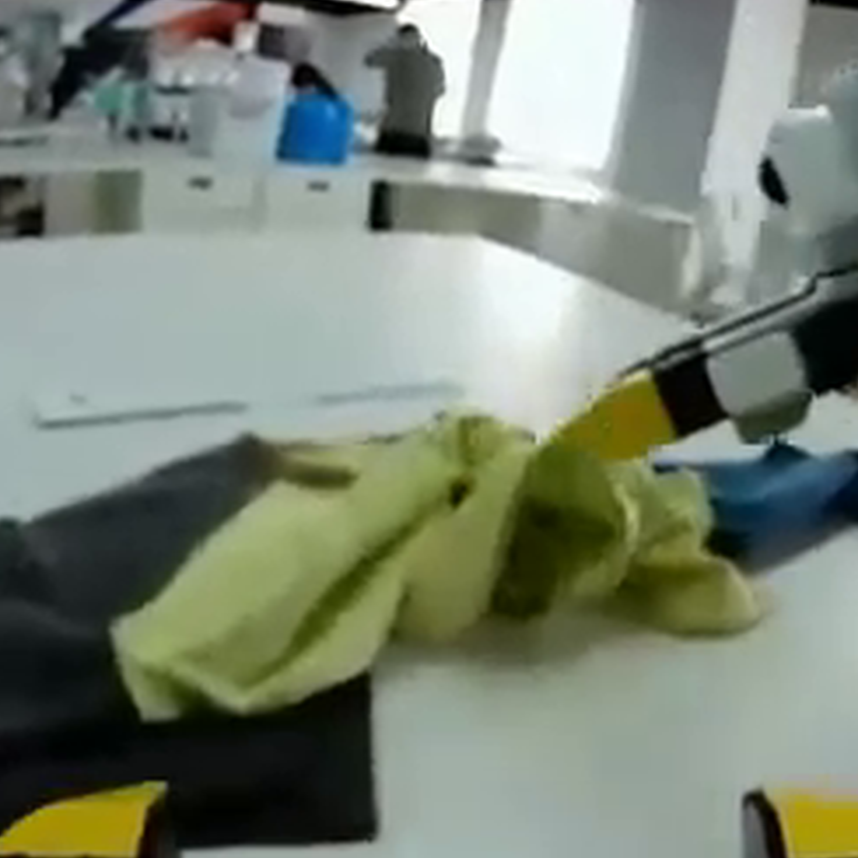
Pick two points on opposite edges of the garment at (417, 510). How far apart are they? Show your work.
Physical size ≈ 8.3 cm
Edge pixels: (405, 436), (440, 643)
Apparent size = √((440 - 405)² + (643 - 436)²) = 210 px
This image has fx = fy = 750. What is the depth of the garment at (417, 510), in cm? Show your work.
Distance = focal length × physical size / apparent size = 750 × 8.3 / 210 = 29.6 cm
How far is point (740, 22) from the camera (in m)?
3.495
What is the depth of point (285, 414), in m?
0.440
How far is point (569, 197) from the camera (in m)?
2.948
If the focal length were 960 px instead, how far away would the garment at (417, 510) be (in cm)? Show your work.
Distance = focal length × physical size / apparent size = 960 × 8.3 / 210 = 37.9 cm
